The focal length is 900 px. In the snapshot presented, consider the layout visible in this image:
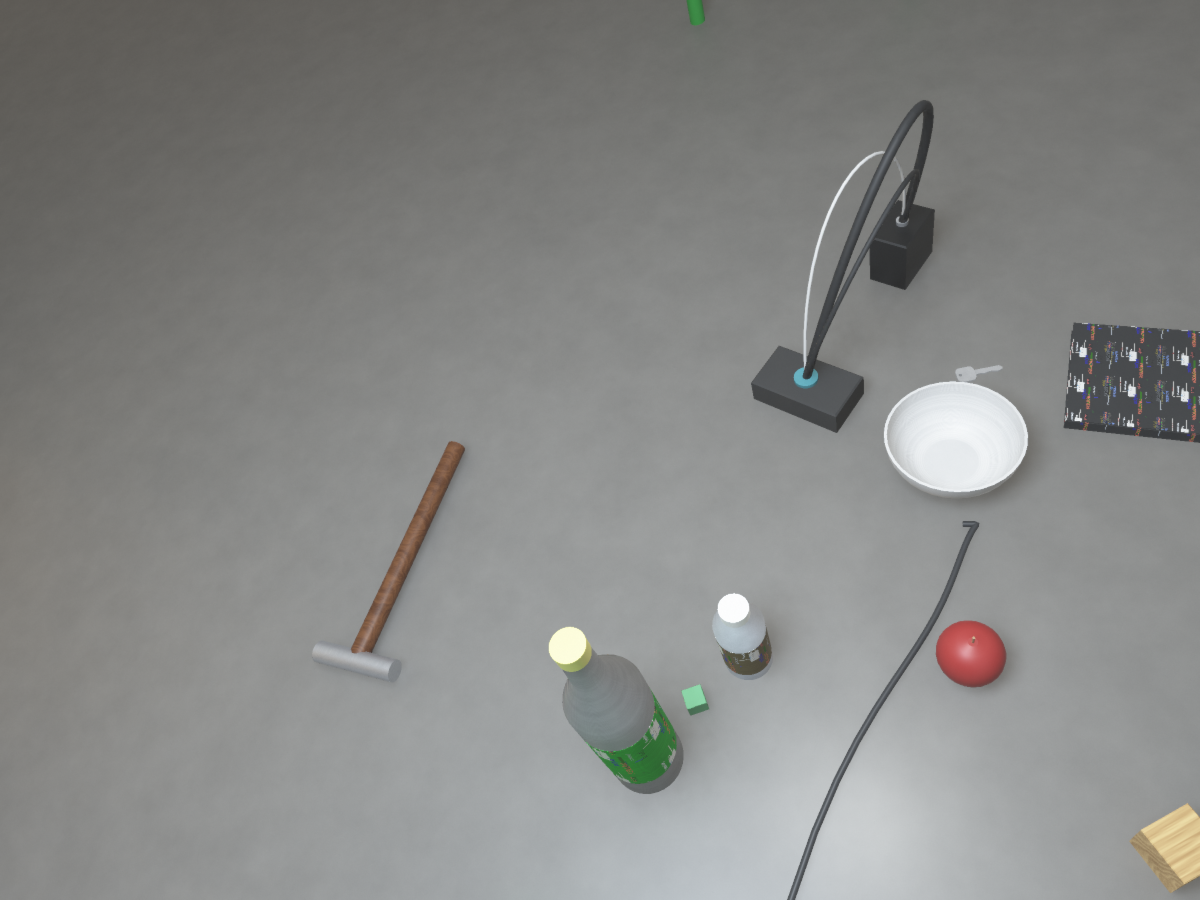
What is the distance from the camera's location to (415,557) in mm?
1138

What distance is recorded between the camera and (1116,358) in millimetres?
1039

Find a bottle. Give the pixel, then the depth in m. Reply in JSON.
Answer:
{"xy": [617, 714], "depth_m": 0.752}

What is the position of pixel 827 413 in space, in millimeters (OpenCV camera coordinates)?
(272, -44, 1071)

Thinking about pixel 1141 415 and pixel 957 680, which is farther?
pixel 1141 415

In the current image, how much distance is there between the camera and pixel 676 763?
2.941 feet

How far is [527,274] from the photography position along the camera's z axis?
1.40 metres

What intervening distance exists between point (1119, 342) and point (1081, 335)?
0.133 feet

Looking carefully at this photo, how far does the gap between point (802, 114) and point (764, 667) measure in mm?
937

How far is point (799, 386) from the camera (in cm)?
110.0

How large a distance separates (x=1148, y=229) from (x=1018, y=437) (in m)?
0.40

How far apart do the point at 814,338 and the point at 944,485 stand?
22.3cm

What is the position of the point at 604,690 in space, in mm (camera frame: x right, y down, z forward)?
(4, 198, 738)

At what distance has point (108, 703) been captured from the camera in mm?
1141

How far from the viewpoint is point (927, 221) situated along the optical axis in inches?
45.36

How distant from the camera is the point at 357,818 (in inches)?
38.31

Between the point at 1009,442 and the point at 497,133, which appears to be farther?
the point at 497,133

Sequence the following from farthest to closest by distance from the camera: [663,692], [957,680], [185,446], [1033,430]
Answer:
[185,446]
[1033,430]
[663,692]
[957,680]
